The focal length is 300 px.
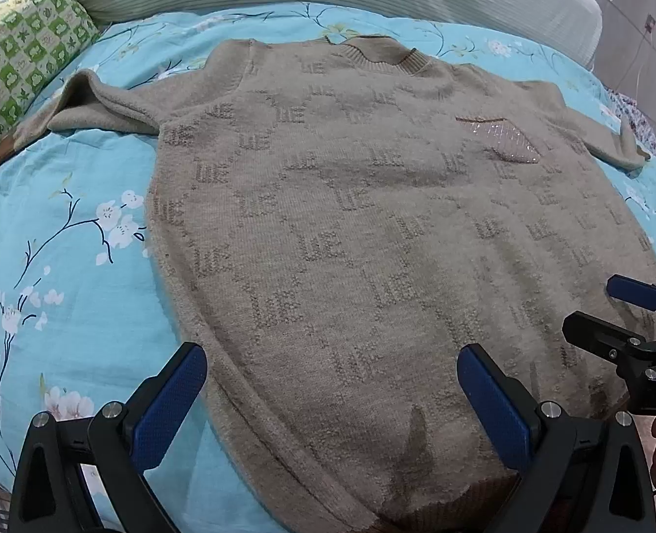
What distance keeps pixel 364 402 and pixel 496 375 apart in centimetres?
6.6

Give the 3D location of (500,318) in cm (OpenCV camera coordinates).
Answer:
(9.8, 3.1, 15.1)

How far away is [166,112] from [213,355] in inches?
9.56

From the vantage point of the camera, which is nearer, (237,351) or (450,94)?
(237,351)

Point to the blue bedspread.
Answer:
(68, 247)

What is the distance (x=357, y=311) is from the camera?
153 millimetres

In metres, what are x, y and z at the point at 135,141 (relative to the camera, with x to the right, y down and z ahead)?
(-0.191, -0.121, 0.236)

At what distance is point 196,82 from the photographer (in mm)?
270

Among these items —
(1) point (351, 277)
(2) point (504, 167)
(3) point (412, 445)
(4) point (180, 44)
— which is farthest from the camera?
(4) point (180, 44)

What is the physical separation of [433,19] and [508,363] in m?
0.71

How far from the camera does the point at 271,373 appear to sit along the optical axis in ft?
0.44

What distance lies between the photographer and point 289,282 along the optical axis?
0.16 m

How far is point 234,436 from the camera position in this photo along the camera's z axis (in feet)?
0.38

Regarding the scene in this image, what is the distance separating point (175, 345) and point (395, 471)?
0.13 metres

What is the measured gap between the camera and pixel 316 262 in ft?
0.55

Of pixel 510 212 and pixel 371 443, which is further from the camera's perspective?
pixel 510 212

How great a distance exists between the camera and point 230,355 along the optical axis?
0.450ft

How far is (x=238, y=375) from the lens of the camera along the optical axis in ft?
0.42

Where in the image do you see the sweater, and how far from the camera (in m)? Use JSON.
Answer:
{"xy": [386, 232], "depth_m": 0.179}
